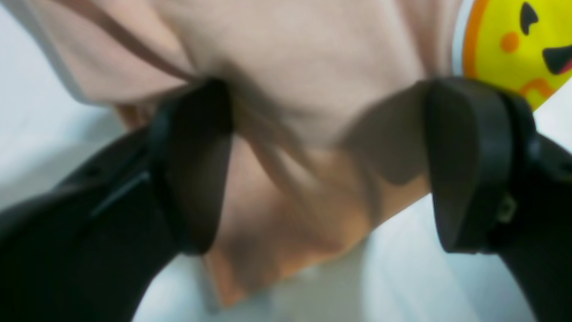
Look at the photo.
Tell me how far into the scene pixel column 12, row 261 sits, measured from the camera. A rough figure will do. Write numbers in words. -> Six centimetres
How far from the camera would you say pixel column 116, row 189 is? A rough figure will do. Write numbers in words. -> Eight centimetres
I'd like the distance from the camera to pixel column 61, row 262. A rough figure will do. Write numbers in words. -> Seven centimetres
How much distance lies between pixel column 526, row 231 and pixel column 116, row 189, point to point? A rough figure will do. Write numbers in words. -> Eight centimetres
